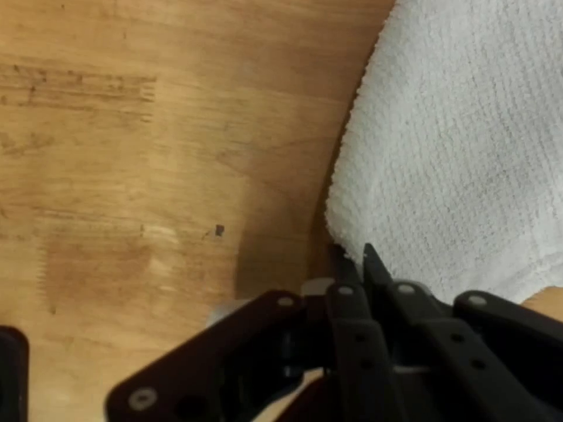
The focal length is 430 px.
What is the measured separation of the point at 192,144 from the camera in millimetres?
213

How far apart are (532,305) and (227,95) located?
200 mm

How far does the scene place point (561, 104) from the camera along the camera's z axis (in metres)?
0.22

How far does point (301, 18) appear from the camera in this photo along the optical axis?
203mm

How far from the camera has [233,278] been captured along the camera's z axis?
23.0 cm

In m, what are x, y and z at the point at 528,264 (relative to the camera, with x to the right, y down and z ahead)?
(0.130, 0.028, 0.229)

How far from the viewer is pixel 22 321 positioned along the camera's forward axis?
23.0cm

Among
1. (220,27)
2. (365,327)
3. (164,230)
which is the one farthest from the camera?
(164,230)

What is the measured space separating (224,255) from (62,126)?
102mm

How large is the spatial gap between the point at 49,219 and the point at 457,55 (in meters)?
0.22

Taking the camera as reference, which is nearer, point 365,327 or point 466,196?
point 365,327

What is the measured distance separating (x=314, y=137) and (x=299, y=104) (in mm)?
18

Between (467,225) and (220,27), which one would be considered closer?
(220,27)

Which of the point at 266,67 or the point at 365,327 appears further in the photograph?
the point at 266,67

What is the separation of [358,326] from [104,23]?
18.1 centimetres

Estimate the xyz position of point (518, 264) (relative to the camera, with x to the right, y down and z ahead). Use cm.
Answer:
(12.4, 2.8, 22.8)

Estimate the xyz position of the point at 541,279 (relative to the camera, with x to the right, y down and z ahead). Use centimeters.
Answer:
(13.8, 3.7, 23.1)

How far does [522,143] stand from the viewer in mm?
218

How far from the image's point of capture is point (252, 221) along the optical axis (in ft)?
0.73

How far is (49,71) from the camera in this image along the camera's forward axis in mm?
203

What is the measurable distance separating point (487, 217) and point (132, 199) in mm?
182

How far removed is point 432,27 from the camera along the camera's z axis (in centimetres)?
20.0

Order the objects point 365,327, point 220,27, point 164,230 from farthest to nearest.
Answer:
point 164,230 > point 220,27 > point 365,327
